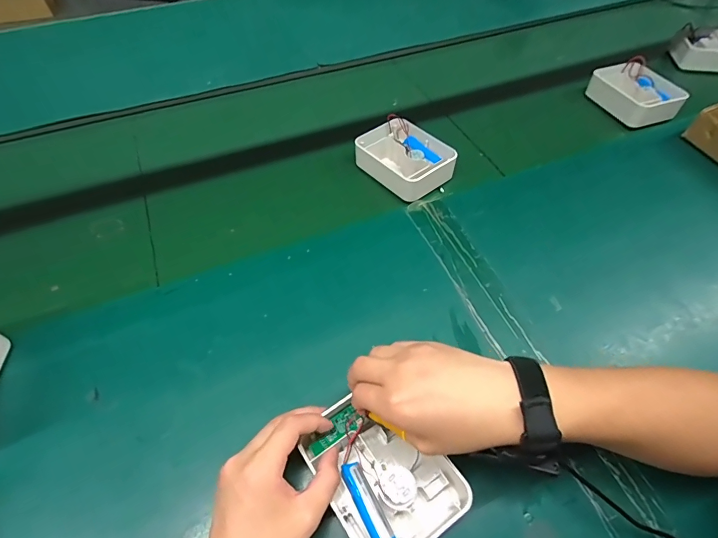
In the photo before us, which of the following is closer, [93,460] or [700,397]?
[700,397]

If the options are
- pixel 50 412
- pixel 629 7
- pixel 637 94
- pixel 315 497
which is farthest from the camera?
pixel 629 7

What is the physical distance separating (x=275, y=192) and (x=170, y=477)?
1.193 ft

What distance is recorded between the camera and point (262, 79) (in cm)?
74.2

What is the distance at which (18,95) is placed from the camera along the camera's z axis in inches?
29.84

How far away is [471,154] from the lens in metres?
0.625

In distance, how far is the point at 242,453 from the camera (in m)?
0.304

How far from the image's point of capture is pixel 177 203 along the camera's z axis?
559 millimetres

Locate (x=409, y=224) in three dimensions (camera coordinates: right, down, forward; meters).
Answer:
(0.066, -0.059, 0.525)

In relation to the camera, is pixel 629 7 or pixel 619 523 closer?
pixel 619 523

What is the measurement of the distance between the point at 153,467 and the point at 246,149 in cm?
45.9

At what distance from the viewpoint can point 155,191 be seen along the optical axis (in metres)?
0.578

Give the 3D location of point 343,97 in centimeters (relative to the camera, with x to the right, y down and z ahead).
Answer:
(-2.8, -30.8, 71.6)

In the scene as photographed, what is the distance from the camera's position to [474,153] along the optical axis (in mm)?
624

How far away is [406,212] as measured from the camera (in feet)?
1.768

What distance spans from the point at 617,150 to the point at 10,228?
893 millimetres

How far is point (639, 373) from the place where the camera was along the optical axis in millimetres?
317

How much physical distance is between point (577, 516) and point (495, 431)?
156mm

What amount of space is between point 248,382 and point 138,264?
0.224 m

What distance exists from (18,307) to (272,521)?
40.2 centimetres

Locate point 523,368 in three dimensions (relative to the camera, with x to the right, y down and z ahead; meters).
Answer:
(0.124, 0.076, 0.301)

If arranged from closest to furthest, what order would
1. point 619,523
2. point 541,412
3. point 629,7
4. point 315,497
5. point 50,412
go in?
point 541,412 < point 315,497 < point 619,523 < point 50,412 < point 629,7

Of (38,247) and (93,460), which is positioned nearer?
(93,460)
